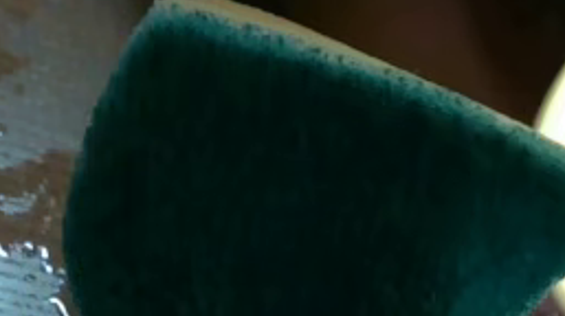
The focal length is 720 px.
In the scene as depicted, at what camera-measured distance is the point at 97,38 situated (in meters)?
0.214

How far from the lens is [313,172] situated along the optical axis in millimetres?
89

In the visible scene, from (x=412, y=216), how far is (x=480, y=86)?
0.162 metres

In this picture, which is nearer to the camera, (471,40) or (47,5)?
(47,5)

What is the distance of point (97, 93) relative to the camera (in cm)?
21.6

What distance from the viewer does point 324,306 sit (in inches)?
3.52

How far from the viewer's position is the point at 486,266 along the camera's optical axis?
0.088m

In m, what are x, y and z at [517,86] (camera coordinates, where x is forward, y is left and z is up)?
(0.242, -0.080, 0.024)

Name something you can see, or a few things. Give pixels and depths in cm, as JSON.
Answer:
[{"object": "sponge", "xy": [317, 264], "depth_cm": 8.9}]

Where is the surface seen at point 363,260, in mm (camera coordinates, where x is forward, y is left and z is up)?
(89, -10, -13)

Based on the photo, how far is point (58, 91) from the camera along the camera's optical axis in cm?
21.4

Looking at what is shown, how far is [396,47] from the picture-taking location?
0.230m

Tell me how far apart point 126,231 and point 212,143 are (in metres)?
0.017

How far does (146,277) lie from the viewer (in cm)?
9.5

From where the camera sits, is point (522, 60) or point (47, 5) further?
point (522, 60)
